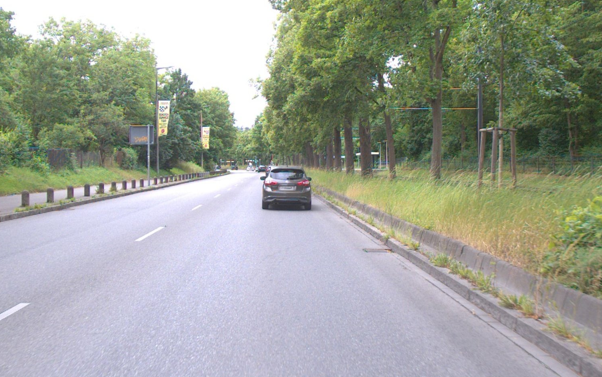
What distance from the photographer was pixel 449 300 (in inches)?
300

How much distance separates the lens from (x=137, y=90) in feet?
202

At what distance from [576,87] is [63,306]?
124 ft

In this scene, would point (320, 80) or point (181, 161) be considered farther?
point (181, 161)

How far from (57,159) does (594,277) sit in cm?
3812

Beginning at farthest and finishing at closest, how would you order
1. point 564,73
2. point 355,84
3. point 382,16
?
point 355,84
point 382,16
point 564,73

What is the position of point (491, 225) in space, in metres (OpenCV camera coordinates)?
(2.75, 0.50, 9.45)

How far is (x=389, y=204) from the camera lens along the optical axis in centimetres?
1675

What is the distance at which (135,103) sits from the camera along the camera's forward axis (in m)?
61.2

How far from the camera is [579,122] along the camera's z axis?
41.1 metres

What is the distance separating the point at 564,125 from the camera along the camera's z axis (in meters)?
43.3

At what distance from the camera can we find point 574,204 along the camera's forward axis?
8.53 metres

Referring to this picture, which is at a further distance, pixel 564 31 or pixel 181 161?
pixel 181 161

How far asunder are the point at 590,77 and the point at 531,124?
8.98 metres

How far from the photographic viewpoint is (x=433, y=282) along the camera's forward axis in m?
8.75

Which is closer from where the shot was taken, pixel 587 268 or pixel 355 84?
pixel 587 268

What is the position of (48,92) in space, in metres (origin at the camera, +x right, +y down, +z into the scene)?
(-20.13, -7.28, 51.03)

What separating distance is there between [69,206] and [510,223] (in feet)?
63.1

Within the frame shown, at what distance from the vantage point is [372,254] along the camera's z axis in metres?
11.4

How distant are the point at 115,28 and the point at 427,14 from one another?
56273mm

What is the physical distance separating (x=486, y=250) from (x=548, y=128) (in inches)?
1520

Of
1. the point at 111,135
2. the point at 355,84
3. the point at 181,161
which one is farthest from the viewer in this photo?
the point at 181,161

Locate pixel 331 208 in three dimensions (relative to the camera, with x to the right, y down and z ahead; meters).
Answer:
(1.15, 0.70, 24.11)
